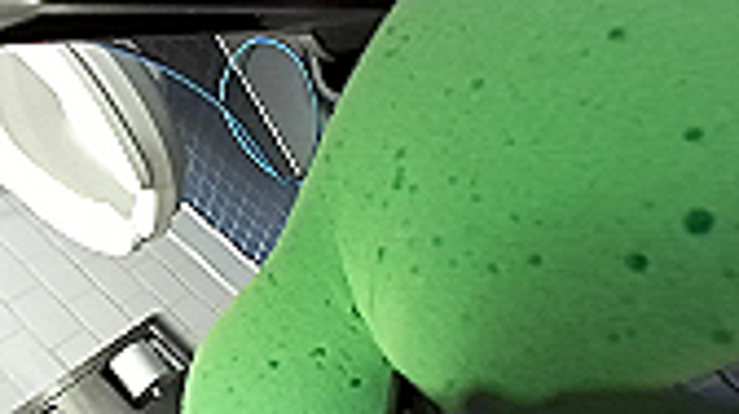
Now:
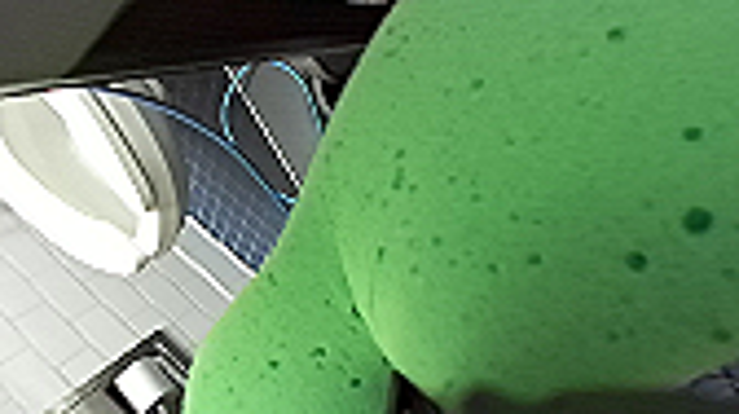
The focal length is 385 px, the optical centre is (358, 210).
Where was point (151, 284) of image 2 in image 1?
[147, 269]
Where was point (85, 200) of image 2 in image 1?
[81, 181]
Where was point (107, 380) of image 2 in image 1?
[103, 363]
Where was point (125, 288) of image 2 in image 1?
[121, 273]
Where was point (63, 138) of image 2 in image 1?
[60, 119]
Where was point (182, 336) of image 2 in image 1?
[178, 323]
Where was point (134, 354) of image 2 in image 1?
[130, 337]
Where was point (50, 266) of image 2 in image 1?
[46, 250]
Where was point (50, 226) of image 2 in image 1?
[46, 207]
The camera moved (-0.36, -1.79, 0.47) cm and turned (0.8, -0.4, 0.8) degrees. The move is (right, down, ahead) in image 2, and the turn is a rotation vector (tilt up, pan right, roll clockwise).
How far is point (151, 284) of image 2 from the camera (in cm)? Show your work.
Match in image 1: (147, 269)
Lens distortion: small
Corrected for the turn = (147, 269) rotated by (-0.8, 0.4, -0.8) degrees = (151, 277)
Disparity in y = 277 - 284 = -7 px, too small to triangulate
Estimated depth ~ 108.3 cm
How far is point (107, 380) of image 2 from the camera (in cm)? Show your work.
Match in image 1: (103, 363)
Lens distortion: small
Corrected for the turn = (103, 363) rotated by (-0.8, 0.4, -0.8) degrees = (108, 372)
Disparity in y = 372 - 380 = -8 px, too small to triangulate
Estimated depth ~ 88.7 cm
